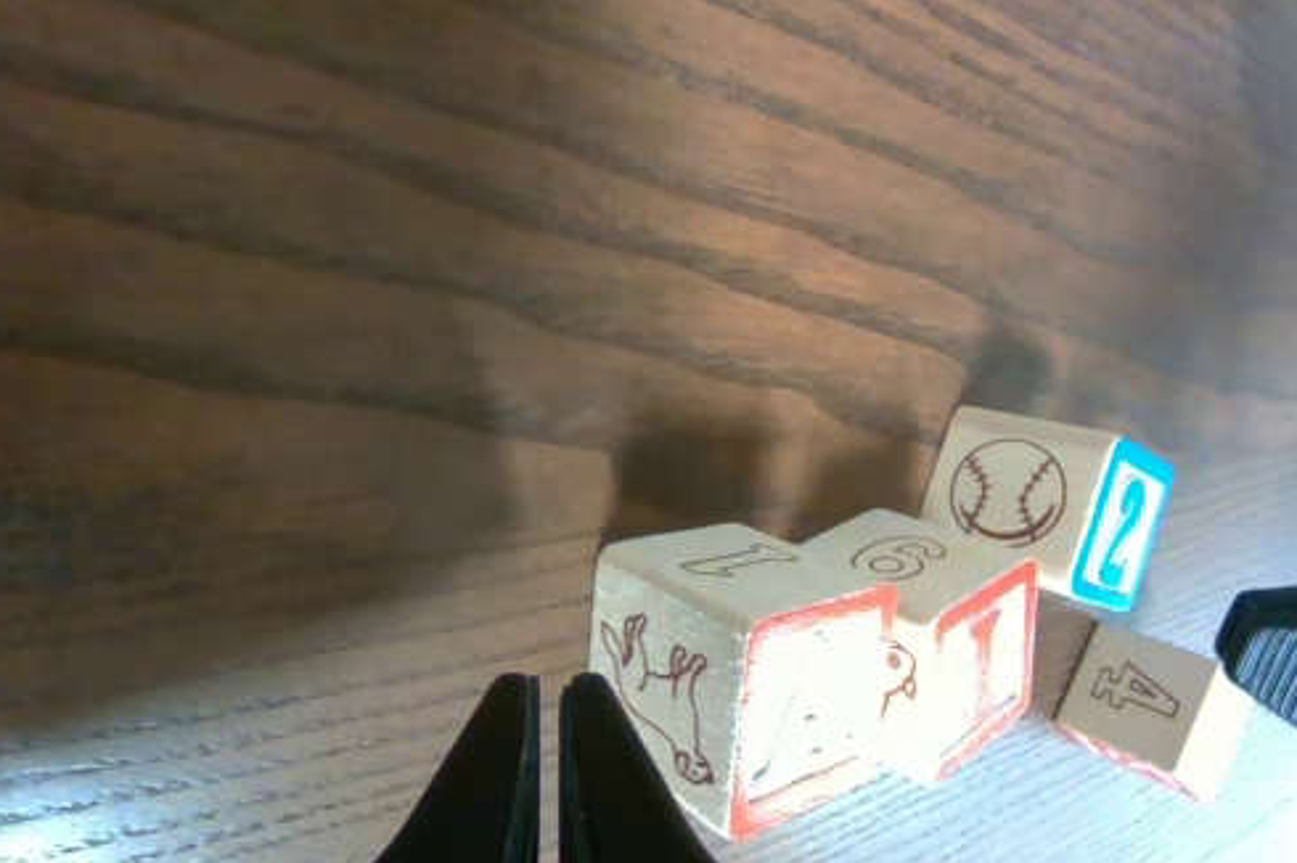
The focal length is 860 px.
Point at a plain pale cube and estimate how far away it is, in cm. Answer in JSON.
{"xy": [1152, 705], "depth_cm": 21.2}
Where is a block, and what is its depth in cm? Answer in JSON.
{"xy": [1046, 488], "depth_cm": 15.3}
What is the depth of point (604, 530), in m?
0.126
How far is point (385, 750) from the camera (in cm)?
11.1
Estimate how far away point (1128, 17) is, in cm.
18.3
